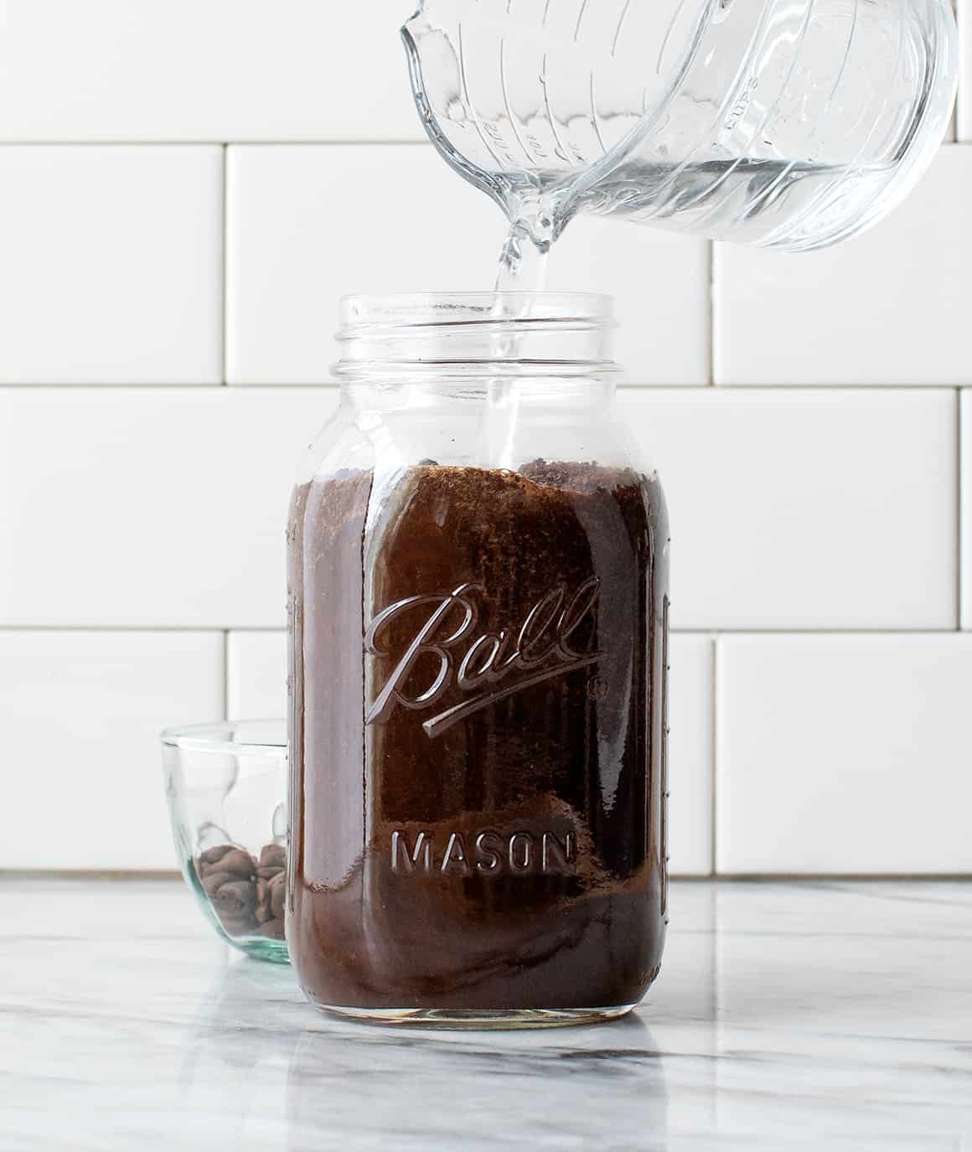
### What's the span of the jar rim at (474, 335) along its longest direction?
6.7 cm

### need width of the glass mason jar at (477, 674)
8.8 cm

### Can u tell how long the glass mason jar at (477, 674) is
17.4 cm

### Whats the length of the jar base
7.6 cm

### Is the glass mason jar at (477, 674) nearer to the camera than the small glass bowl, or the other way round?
the glass mason jar

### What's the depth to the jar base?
56.7 cm

